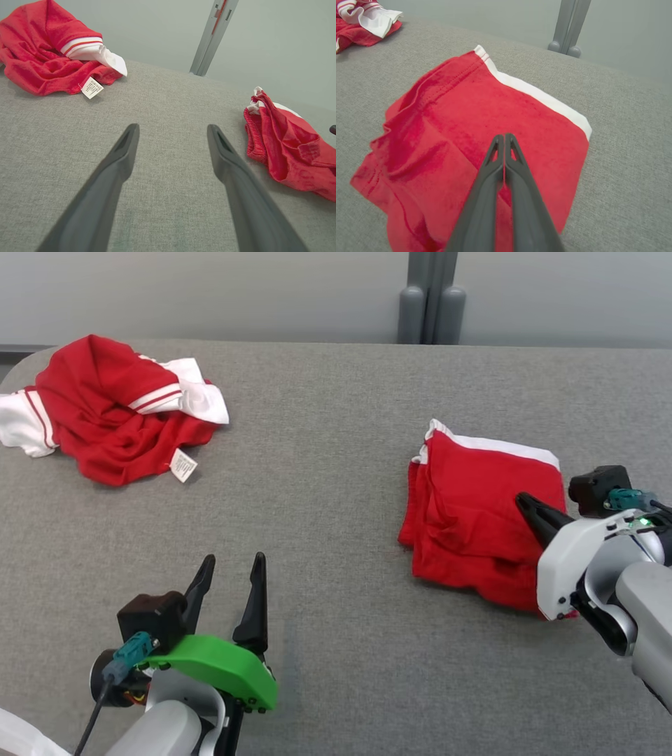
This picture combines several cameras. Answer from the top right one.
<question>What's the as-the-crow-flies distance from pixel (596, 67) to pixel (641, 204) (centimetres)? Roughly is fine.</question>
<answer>Approx. 22 cm.</answer>
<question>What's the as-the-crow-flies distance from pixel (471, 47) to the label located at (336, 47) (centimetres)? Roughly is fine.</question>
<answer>Approx. 22 cm.</answer>
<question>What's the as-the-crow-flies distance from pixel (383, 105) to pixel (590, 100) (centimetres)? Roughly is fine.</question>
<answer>Approx. 27 cm.</answer>
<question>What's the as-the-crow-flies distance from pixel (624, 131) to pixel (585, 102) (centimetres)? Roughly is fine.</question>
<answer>Approx. 5 cm.</answer>
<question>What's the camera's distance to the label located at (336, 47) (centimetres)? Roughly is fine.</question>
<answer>Approx. 26 cm.</answer>
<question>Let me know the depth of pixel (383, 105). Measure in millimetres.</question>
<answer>Approx. 213 mm.</answer>
